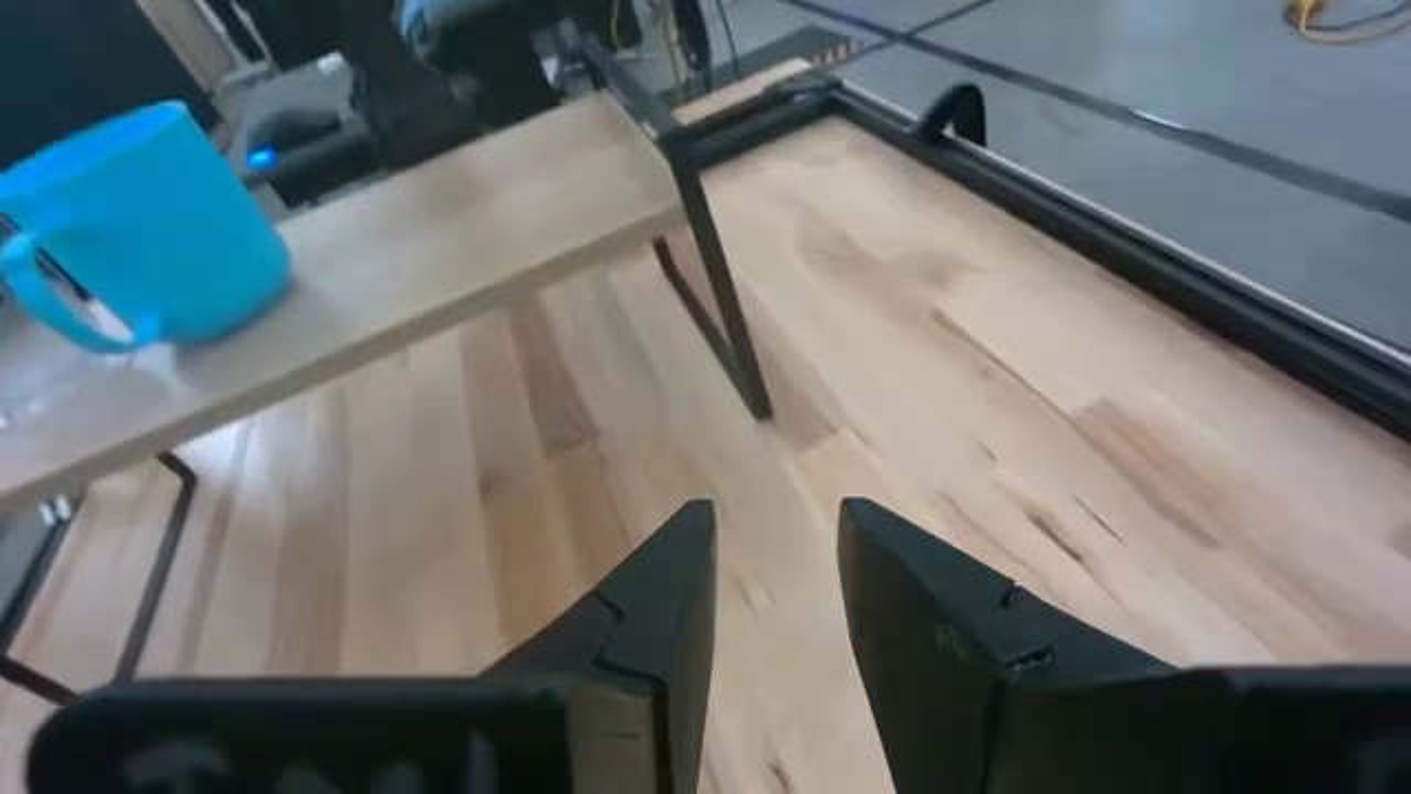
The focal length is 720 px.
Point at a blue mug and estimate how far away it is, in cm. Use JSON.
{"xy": [128, 201], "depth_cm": 29.7}
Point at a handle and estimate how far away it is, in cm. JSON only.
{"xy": [36, 296], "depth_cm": 27.4}
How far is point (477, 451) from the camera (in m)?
0.469
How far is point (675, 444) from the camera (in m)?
0.423
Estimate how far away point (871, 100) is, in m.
0.653
